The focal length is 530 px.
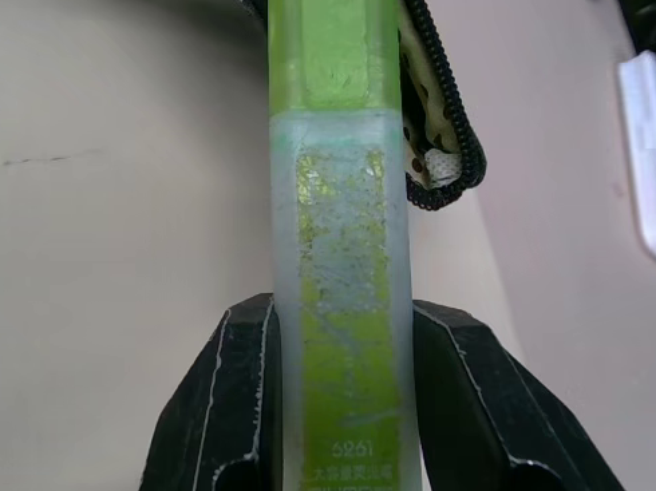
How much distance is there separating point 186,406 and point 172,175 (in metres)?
0.113

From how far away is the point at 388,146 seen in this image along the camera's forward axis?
9.4 cm

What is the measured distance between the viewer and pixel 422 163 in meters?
0.140

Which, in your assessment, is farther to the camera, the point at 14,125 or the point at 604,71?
the point at 604,71

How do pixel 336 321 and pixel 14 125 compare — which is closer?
pixel 336 321

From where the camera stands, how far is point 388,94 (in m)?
0.096

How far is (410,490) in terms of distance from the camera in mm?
87

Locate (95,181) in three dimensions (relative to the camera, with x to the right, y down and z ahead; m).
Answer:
(-0.066, -0.018, 0.149)

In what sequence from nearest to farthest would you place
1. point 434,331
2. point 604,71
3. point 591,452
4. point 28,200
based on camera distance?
point 591,452
point 434,331
point 28,200
point 604,71

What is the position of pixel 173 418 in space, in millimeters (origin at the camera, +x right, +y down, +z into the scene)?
(-19, 21, 64)

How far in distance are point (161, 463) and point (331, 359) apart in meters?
0.035

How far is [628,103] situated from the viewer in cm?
50.8

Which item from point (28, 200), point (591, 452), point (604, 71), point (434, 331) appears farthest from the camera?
point (604, 71)

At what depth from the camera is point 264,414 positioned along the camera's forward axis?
6.3cm

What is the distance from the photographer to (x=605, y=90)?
514 millimetres

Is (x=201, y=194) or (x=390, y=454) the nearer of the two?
(x=390, y=454)

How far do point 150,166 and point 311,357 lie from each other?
0.329 feet

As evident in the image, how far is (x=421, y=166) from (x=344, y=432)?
0.078 meters

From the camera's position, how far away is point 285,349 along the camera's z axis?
88 mm

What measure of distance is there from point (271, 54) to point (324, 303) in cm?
4.8

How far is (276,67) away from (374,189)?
30 millimetres

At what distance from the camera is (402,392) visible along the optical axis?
0.088 metres

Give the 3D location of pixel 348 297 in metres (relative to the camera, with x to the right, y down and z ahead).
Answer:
(0.003, 0.009, 0.089)
